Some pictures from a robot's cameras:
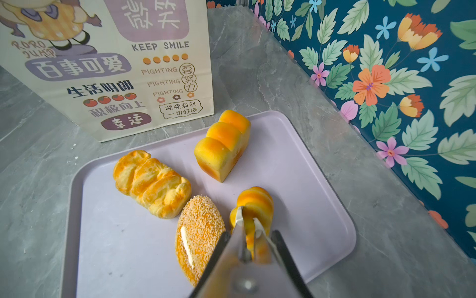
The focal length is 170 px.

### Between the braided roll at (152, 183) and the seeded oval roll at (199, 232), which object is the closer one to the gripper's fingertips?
seeded oval roll

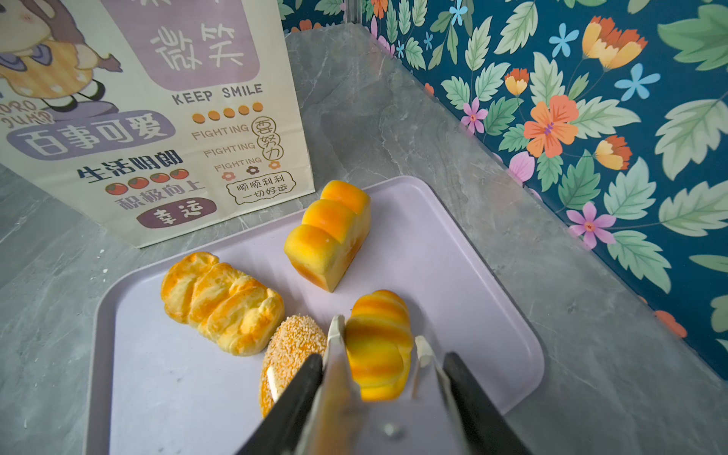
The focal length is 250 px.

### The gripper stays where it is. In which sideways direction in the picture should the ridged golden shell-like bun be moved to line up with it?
right

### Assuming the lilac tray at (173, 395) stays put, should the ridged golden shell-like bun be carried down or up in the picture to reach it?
down

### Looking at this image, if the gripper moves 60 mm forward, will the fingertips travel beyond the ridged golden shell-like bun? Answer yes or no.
No

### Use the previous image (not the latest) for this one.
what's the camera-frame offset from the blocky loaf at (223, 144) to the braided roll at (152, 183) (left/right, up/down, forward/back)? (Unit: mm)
left: 98, down: 51, back: 10

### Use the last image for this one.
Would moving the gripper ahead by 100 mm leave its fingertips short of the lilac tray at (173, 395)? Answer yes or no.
No

